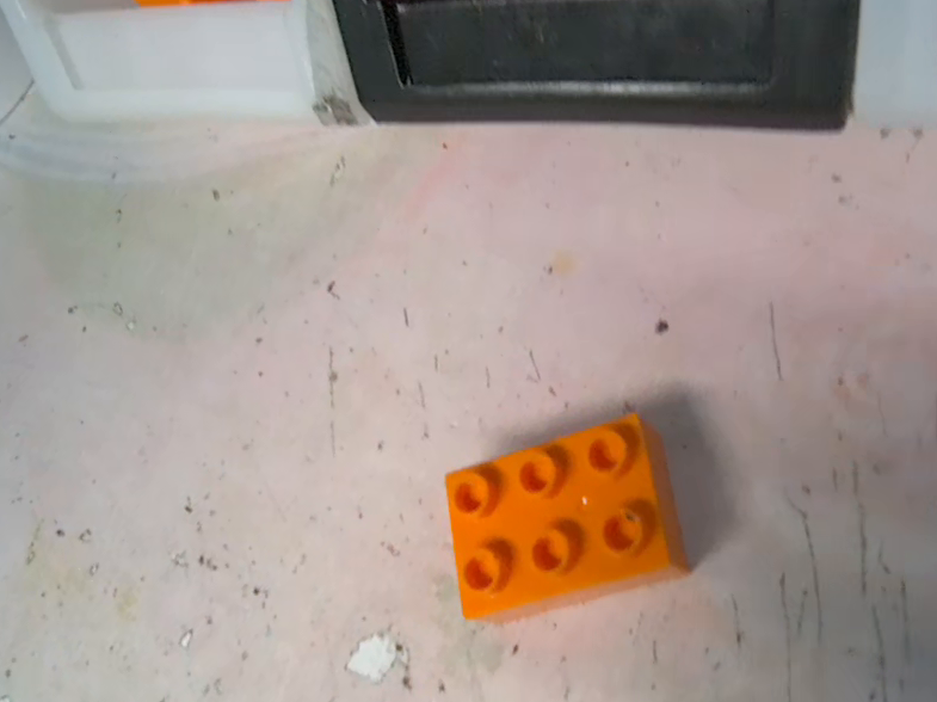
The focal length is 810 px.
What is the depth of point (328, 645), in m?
0.209
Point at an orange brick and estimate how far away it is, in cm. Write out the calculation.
Pixel: (569, 518)
Edges: (454, 548), (670, 490)
Size in the image = √((670 - 454)² + (548 - 490)²) = 224 px
Actual size ≈ 5.0 cm
Distance from the camera = focal length × actual size / size in the image = 810 × 5.0 / 224 = 18.1 cm
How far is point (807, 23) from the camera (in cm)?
15.7
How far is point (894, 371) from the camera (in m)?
0.178
